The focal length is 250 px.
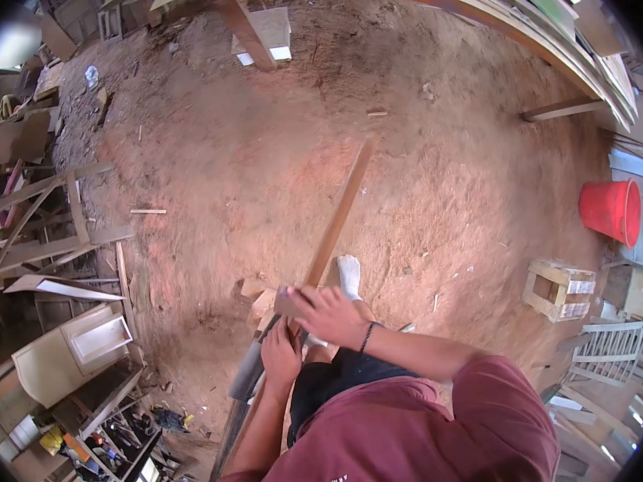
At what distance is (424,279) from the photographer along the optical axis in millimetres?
1299

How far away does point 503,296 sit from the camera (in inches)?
49.99

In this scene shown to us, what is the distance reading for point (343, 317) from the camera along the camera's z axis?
463 mm

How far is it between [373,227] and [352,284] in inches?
12.49

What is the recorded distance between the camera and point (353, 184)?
475 millimetres

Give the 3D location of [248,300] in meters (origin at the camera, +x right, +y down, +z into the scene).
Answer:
(-0.415, 0.341, 1.345)

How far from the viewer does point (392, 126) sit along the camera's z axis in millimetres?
1169

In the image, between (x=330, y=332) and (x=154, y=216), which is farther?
(x=154, y=216)

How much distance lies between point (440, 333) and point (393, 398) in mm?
1135

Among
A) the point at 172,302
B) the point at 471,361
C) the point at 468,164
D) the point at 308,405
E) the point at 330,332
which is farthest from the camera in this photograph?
the point at 172,302

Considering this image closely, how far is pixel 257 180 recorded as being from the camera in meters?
1.228

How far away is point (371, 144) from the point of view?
45.5 centimetres

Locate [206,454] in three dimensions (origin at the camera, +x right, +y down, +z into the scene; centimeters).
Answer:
(-112.9, 211.5, 154.8)

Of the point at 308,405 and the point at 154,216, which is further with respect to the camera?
the point at 154,216

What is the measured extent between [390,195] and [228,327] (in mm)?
1216

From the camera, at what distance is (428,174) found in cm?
120.7

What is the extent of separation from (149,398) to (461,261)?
8.747 feet

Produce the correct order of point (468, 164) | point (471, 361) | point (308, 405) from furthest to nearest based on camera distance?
point (468, 164) → point (308, 405) → point (471, 361)

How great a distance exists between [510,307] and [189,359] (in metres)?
2.278

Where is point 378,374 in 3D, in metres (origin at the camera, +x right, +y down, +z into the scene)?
(0.141, 0.323, 0.527)

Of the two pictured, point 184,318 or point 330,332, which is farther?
point 184,318

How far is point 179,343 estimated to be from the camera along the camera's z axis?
1410 mm

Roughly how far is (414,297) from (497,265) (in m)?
0.600
